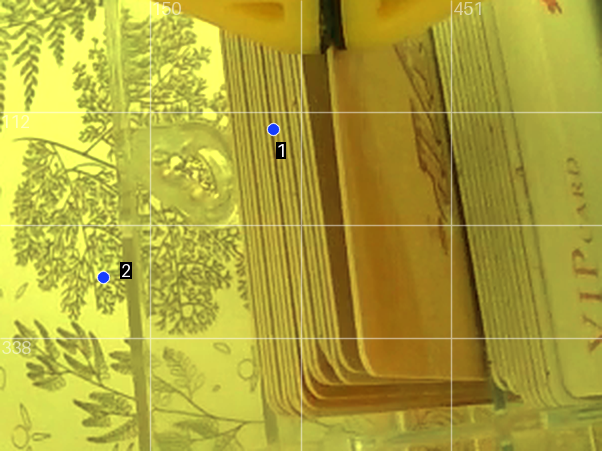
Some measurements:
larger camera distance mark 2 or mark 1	mark 2
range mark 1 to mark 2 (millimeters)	179
